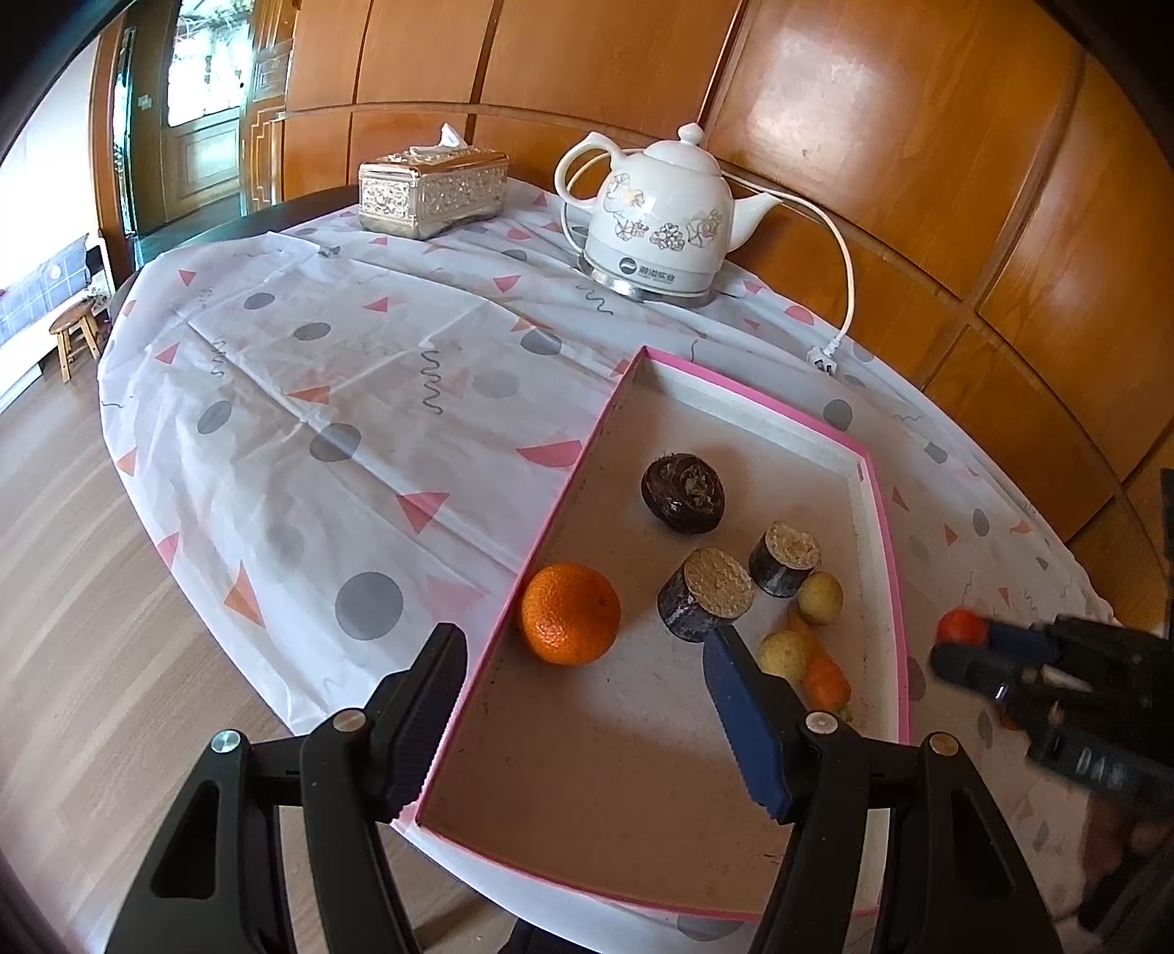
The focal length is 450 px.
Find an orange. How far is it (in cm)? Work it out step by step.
Location: (571, 613)
Edge pixels: (564, 666), (574, 563)
Span in pixels = sqrt((574 - 564)^2 + (666 - 563)^2) = 103 px
Physical span: about 3.7 cm
Depth = focal length * physical span / span in pixels = 450 * 3.7 / 103 = 16.2 cm
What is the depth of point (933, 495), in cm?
34.0
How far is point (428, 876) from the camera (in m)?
0.125
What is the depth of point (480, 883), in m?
0.125
